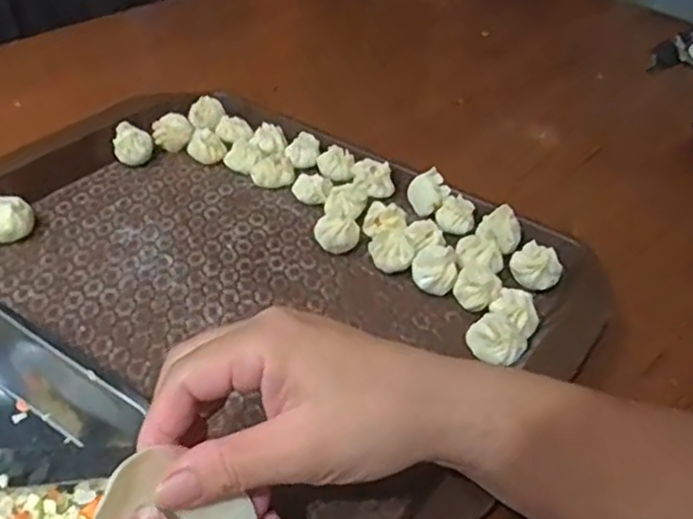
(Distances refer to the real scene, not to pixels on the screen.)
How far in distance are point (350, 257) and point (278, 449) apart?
0.244 meters

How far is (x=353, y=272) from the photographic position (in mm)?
471

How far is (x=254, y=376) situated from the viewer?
0.256 m

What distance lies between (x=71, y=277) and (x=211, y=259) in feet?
0.302

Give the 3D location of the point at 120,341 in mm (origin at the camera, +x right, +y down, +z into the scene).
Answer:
(-136, 49, 413)

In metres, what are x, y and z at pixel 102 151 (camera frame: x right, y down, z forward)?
(-0.195, -0.087, 0.550)

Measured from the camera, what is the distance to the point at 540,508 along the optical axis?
0.971 ft

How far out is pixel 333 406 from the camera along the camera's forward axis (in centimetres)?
24.6

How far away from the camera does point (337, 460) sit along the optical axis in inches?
9.83

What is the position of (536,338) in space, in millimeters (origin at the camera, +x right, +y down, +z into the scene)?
(118, 49, 426)

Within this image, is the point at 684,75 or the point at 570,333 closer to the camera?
the point at 570,333

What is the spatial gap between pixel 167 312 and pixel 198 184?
0.144 meters

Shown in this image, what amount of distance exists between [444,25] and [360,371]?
824 millimetres

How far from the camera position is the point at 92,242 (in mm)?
483

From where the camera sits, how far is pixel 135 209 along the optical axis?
512 mm

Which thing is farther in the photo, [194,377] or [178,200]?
[178,200]

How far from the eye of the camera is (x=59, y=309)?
431 mm

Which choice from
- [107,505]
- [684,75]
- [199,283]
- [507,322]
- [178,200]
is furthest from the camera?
[684,75]

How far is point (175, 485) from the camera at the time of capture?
249 millimetres

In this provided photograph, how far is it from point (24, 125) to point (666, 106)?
701 millimetres

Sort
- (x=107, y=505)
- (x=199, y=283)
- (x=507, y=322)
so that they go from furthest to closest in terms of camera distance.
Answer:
(x=199, y=283) → (x=507, y=322) → (x=107, y=505)

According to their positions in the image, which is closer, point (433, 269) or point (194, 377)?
point (194, 377)

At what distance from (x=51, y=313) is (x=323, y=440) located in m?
0.253
